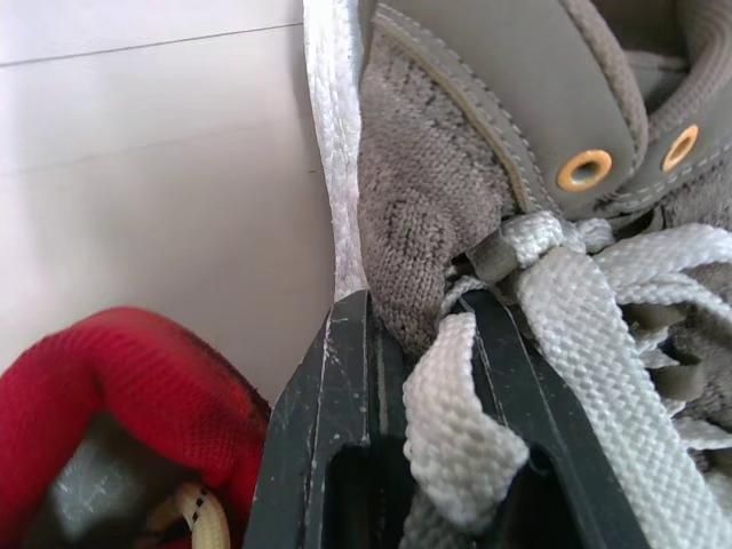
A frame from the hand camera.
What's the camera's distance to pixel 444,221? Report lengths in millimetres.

About 67 mm.

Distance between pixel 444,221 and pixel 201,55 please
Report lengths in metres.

Best guess: 0.103 m.

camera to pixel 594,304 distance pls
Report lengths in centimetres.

Roughly 6.6 cm.

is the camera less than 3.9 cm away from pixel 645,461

nope

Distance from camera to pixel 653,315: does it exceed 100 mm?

nope

